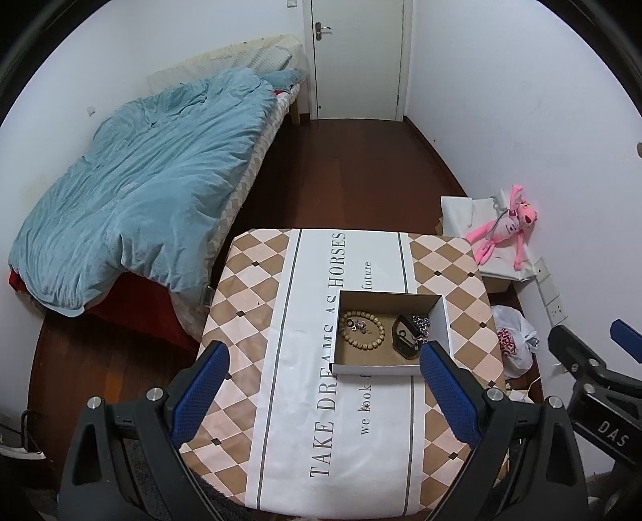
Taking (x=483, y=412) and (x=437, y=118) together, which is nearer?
(x=483, y=412)

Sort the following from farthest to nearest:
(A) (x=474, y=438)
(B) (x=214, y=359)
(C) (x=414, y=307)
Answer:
(C) (x=414, y=307), (B) (x=214, y=359), (A) (x=474, y=438)

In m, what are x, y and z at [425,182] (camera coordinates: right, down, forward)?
(0.674, -0.597, 1.445)

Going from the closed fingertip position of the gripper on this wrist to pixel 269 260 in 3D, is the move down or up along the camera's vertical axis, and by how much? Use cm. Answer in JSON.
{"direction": "up", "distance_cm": 6.1}

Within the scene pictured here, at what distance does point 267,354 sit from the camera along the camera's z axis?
0.40 m

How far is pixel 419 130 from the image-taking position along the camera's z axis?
1.78 metres

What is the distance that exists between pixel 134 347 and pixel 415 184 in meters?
1.80

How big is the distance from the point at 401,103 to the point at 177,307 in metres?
2.51

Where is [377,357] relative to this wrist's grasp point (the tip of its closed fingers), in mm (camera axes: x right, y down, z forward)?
(92, 107, 258)

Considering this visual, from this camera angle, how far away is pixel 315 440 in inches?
12.33

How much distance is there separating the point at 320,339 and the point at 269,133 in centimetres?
101.3

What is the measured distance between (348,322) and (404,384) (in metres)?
0.15

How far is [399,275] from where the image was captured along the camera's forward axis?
484 mm

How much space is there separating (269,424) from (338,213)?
110.3 cm

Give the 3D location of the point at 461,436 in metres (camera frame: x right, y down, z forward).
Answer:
(0.050, 0.060, 0.064)

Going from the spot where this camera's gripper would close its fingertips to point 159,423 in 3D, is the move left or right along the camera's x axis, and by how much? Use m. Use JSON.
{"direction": "left", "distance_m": 0.051}

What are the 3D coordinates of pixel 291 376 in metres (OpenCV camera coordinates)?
(-0.051, 0.169, 0.376)

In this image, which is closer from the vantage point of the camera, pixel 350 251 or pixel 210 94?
pixel 350 251

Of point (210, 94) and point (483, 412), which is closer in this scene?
point (483, 412)

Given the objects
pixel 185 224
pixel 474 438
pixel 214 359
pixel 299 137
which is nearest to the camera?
pixel 474 438

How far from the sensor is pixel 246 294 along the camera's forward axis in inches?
18.48

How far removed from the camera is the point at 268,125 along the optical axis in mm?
1027

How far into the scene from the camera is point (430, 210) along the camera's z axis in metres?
1.28

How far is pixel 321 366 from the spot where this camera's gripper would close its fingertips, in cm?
28.1

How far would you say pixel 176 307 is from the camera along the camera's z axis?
50.7 cm

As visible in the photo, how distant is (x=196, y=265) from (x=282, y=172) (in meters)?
1.24

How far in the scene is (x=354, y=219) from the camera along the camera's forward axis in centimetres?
124.0
